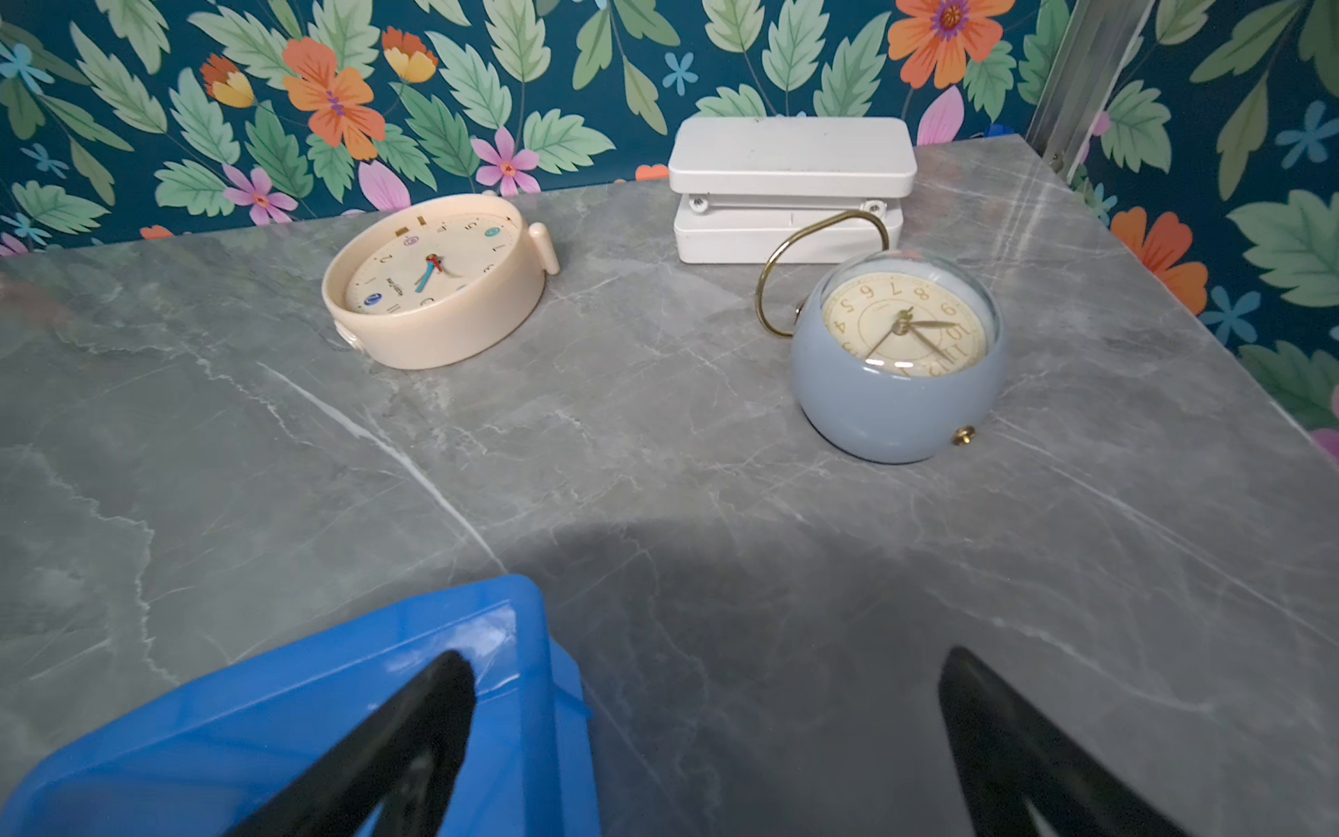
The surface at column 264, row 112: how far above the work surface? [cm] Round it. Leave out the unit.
7
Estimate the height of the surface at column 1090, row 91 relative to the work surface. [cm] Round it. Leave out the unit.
3
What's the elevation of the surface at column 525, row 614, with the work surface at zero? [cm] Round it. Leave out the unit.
6
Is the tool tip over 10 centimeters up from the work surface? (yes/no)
no
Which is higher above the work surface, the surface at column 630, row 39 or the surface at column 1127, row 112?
surface at column 630, row 39
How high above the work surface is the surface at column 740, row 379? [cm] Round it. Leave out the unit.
0
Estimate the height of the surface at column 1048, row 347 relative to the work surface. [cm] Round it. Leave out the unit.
0
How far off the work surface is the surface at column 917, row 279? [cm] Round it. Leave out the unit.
5
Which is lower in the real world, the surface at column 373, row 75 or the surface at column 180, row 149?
surface at column 180, row 149
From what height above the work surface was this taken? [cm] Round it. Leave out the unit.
18
